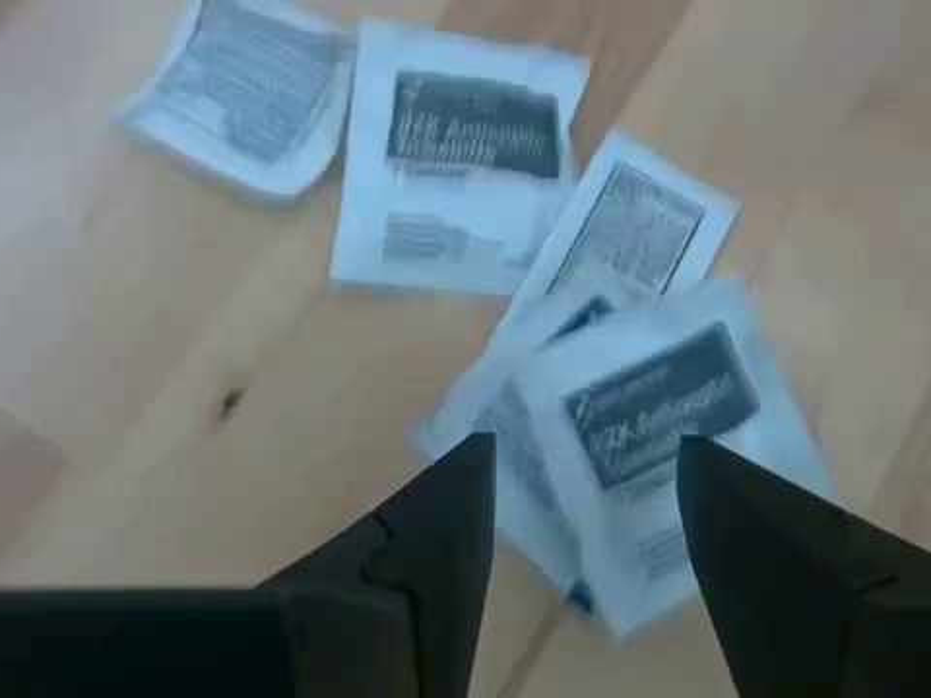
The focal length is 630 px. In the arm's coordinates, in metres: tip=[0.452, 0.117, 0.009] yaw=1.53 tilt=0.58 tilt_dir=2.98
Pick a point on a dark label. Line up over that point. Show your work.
Dark label: at (474, 123)
Where the gripper would land: (585, 460)
Error right in the image: about -0.022 m
Error up in the image: about 0.069 m
Image right, in the arm's axes = (cos(yaw), sin(yaw)) = (cos(1.53), sin(1.53)) = (0.041, 0.999)
Image up, in the arm's axes = (-sin(yaw), cos(yaw)) = (-0.999, 0.041)
Move = error right * image right + error up * image up = -0.022 * (0.041, 0.999) + 0.069 * (-0.999, 0.041) = (-0.070, -0.019) m
New position = tip + move = (0.452, 0.117) + (-0.070, -0.019) = (0.382, 0.098) m
Length of the move = sqrt((-0.070)^2 + (-0.019)^2) = 0.073 m
Lined up to begin with (within 0.02 m)? 0.073 >= 0.02, so no
